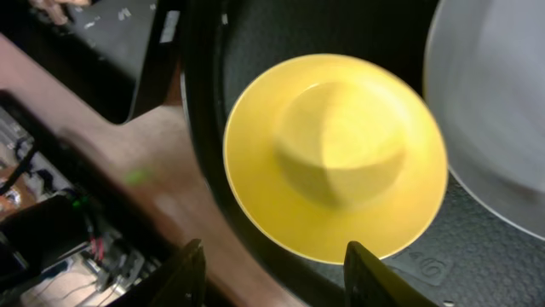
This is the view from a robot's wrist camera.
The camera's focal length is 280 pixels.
Query: What distance is the shallow black tray near 472,263 from the robot's fingertips?
A: 16.0 cm
B: 48.3 cm
C: 83.8 cm
D: 27.8 cm
Result: A: 16.0 cm
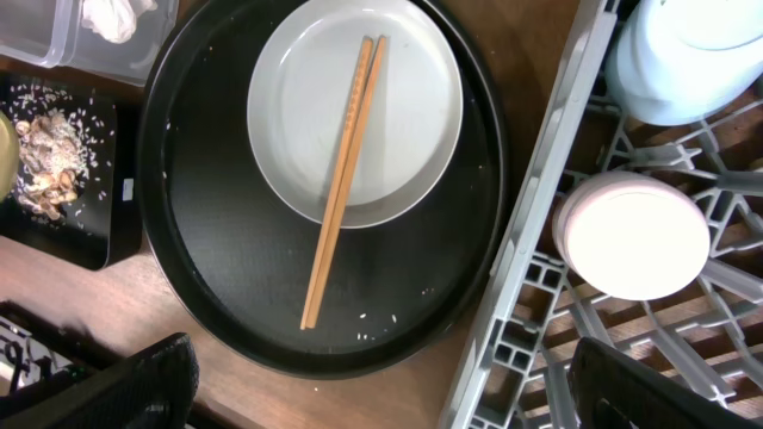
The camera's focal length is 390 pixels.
Query: What distance is the plate near 301,85 from the robot's fingertips?
A: 51.2 cm
B: 16.8 cm
C: 29.4 cm
D: 9.6 cm
Result: C: 29.4 cm
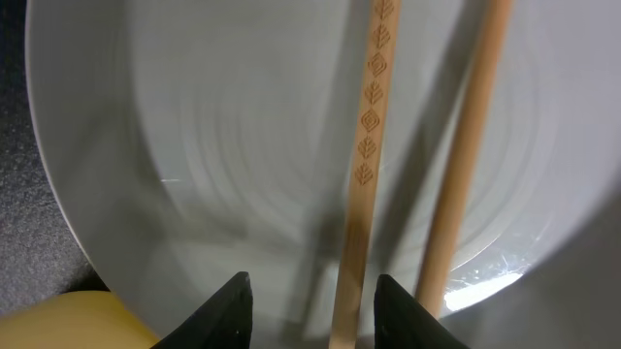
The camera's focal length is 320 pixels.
Query: What distance is the chopstick near 473,115 from the robot's fingertips?
A: 15.8 cm
B: 10.6 cm
C: 7.1 cm
Result: C: 7.1 cm
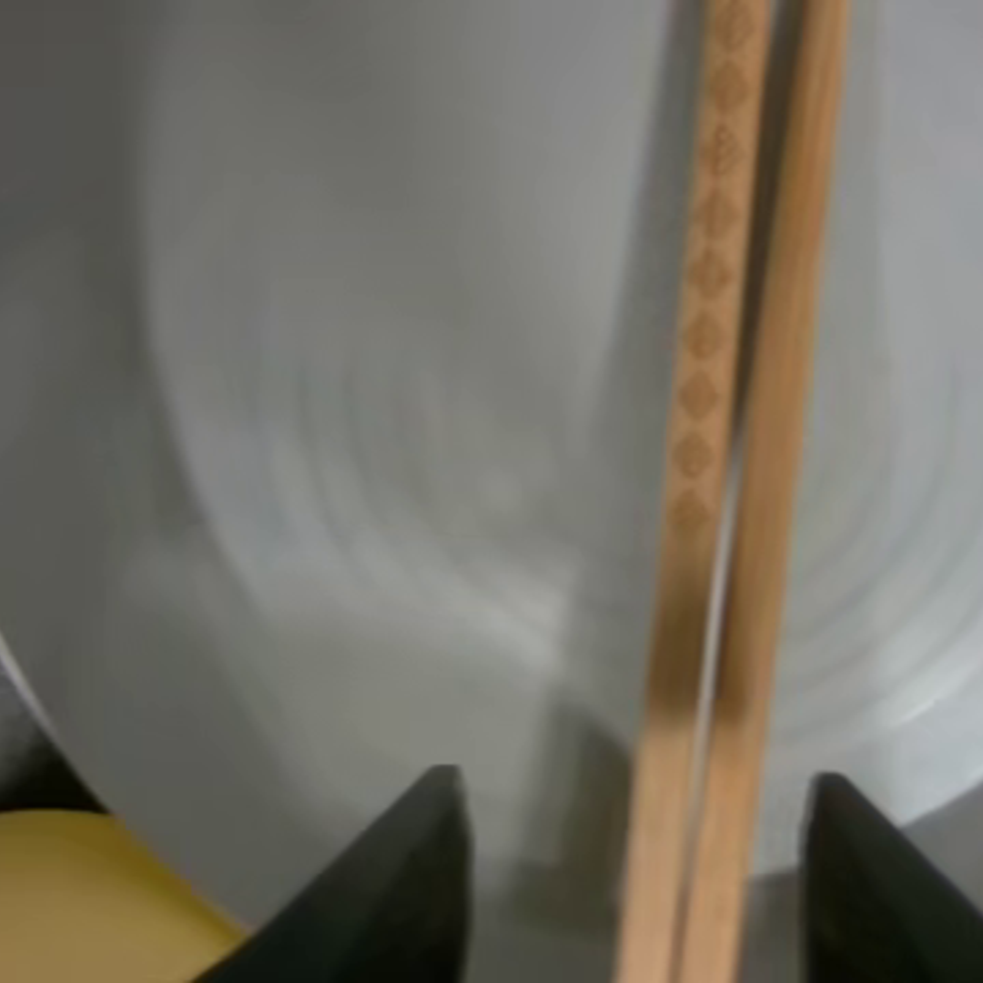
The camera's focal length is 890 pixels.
Query: What distance is the chopstick near 703,940 from the robot's fingertips?
A: 6.2 cm
B: 11.6 cm
C: 21.6 cm
D: 3.3 cm
Result: D: 3.3 cm
